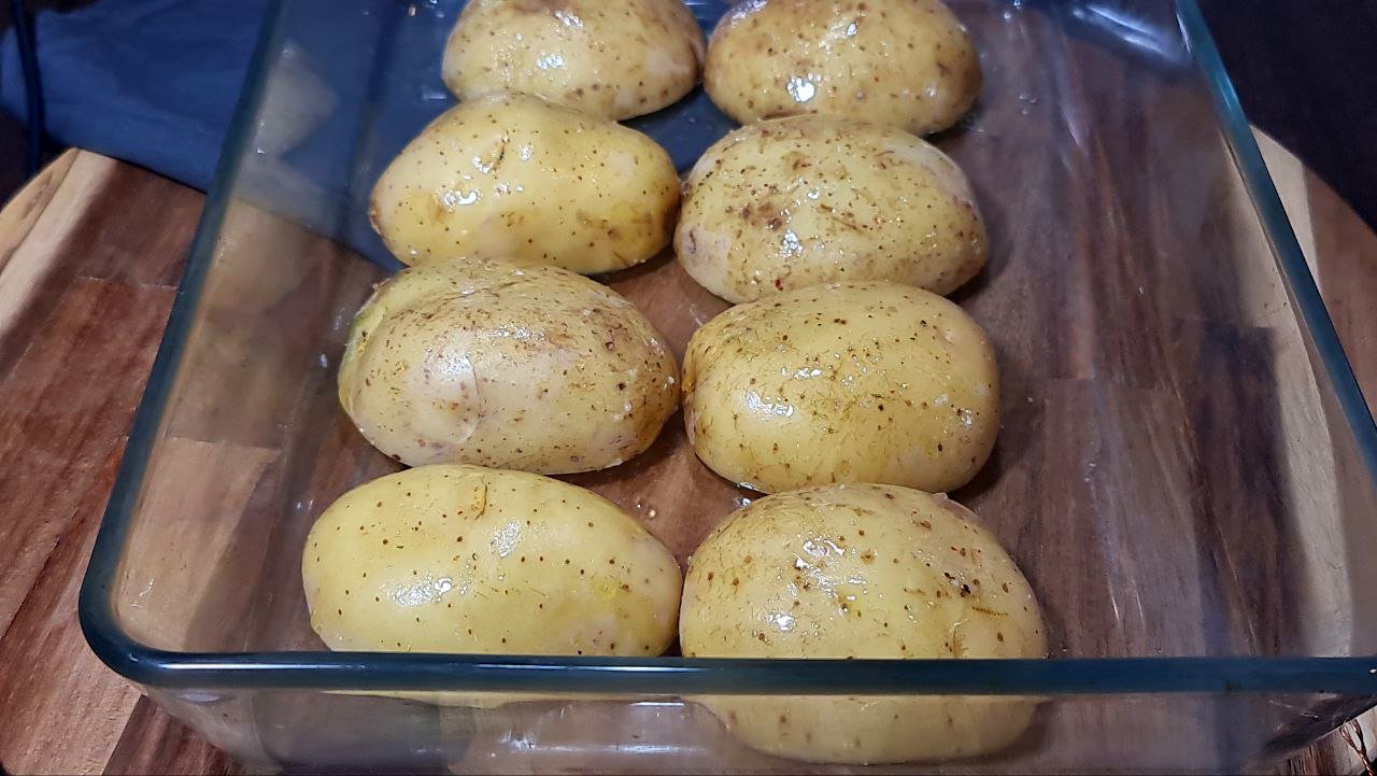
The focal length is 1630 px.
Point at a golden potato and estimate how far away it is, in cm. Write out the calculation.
Pixel: (486, 569)
Opposite edges: (304, 555), (679, 580)
Size in the image = sqrt((679 - 304)**2 + (580 - 555)**2) = 376 px
Real size ~ 8.8 cm
Distance from the camera = focal length * real size / size in the image = 1630 * 8.8 / 376 = 38.1 cm
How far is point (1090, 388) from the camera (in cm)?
47.3
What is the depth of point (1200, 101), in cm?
48.6
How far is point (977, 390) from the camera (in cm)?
42.5
